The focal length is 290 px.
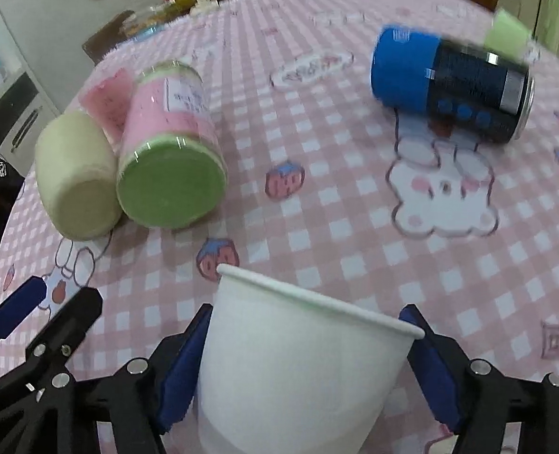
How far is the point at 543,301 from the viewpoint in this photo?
107 millimetres

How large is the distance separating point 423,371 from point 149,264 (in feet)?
0.554

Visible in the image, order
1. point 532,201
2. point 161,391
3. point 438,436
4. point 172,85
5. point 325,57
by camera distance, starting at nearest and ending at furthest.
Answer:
point 161,391 < point 438,436 < point 532,201 < point 172,85 < point 325,57

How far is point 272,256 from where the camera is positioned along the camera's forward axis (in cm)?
16.2

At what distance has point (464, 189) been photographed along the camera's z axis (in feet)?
0.511

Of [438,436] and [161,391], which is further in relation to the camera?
[438,436]

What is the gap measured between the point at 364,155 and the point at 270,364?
0.509ft

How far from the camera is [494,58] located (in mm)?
127

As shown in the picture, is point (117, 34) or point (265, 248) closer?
point (265, 248)

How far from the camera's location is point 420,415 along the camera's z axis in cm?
10.0

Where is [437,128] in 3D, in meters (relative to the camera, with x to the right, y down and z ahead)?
(0.116, -0.075, 0.187)

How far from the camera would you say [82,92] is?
1.493 feet

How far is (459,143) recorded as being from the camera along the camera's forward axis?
17.6 cm

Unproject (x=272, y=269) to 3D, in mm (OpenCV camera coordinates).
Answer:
(-4, 23, 158)

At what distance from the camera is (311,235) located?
16.4cm

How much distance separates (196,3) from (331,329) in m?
0.804

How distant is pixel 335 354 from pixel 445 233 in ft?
0.370

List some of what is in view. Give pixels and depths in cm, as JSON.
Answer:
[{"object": "pink checked tablecloth", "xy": [356, 218], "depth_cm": 16.3}, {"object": "white paper cup", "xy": [294, 398], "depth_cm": 6.8}]
